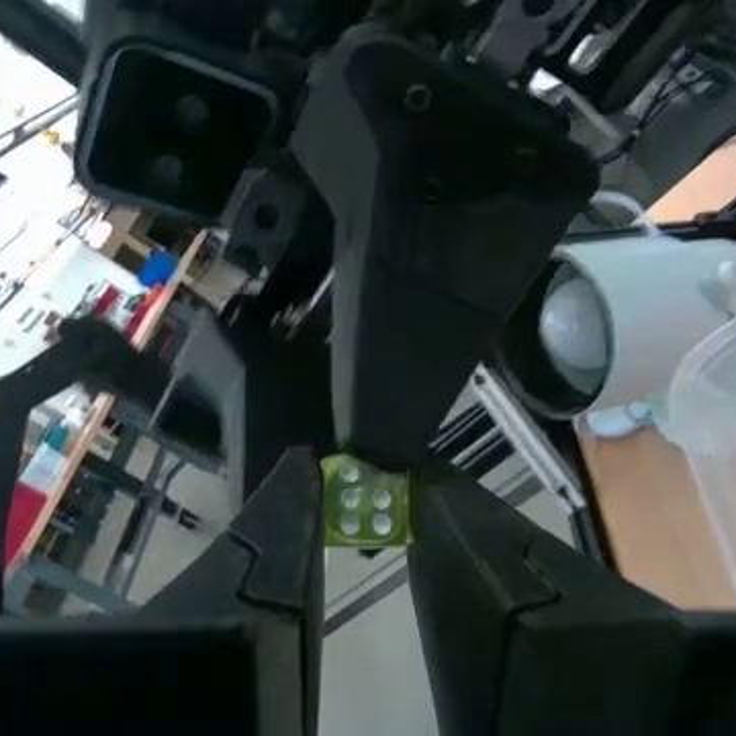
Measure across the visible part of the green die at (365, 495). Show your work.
Real size ≈ 1.3 cm
Opposite edges: (365, 463), (365, 548)
Size in the image = 548 − 463 = 85 px
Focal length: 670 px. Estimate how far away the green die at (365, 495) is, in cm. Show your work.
Depth = focal length × real size / size in the image = 670 × 1.3 / 85 = 10.2 cm
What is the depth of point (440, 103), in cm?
11.9
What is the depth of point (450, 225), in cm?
12.5
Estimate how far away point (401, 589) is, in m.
2.209
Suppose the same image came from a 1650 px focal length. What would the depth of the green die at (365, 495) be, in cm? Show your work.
Depth = focal length × real size / size in the image = 1650 × 1.3 / 85 = 25.2 cm
